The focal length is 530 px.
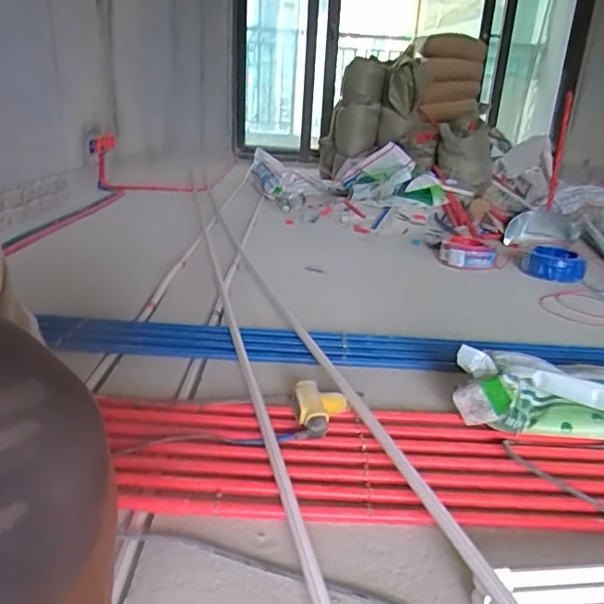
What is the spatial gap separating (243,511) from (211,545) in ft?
0.217

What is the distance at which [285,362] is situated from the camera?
1172mm

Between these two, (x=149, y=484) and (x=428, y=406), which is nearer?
(x=149, y=484)

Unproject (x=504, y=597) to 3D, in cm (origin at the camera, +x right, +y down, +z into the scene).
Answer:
(21.5, 31.3, 56.5)

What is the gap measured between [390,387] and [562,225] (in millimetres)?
1628

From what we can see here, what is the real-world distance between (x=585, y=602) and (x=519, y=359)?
1.441ft

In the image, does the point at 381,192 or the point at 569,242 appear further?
the point at 381,192

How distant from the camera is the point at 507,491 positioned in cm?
81.3

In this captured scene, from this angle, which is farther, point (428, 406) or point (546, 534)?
point (428, 406)

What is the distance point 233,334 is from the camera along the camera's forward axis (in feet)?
4.099

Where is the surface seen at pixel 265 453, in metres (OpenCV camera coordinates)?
(-0.058, 0.243, 0.855)

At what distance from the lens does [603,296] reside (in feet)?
5.790

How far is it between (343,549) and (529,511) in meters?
0.286

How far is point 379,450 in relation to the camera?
87.8 cm

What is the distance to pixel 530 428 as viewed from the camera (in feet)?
3.072

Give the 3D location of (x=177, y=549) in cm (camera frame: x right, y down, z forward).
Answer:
(-16.0, 32.0, 69.0)

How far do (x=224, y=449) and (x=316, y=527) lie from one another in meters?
0.201

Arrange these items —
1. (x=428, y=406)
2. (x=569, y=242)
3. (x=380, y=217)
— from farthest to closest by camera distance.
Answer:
(x=380, y=217) → (x=569, y=242) → (x=428, y=406)

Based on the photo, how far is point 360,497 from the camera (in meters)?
0.782

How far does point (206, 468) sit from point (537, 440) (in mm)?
566

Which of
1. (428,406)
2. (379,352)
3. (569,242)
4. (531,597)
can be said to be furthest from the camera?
(569,242)

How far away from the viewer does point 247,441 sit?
876 mm

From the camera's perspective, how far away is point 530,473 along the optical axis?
2.791ft
